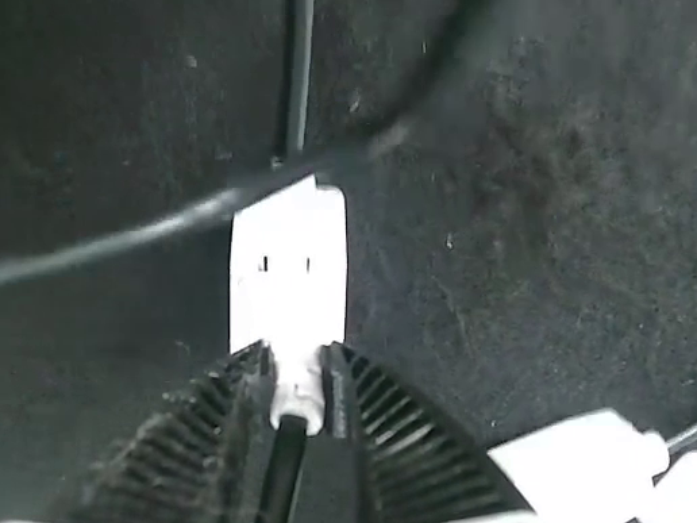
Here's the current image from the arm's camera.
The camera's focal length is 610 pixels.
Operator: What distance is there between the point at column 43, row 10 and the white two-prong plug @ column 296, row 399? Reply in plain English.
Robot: About 10 centimetres, straight-line.
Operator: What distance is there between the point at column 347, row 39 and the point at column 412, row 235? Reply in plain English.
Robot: About 6 centimetres, straight-line.
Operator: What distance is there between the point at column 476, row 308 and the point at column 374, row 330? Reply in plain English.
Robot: About 3 centimetres, straight-line.
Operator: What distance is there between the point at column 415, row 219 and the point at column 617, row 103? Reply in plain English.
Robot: About 6 centimetres, straight-line.
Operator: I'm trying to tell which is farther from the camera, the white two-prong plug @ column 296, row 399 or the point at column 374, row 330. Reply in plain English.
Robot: The point at column 374, row 330 is the farther one.
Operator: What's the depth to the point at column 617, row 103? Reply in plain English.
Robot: Its depth is about 16 centimetres.
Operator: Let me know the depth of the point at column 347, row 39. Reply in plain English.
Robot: Approximately 15 centimetres.
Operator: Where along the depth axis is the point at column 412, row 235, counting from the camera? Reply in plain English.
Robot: I'd say 17 centimetres.
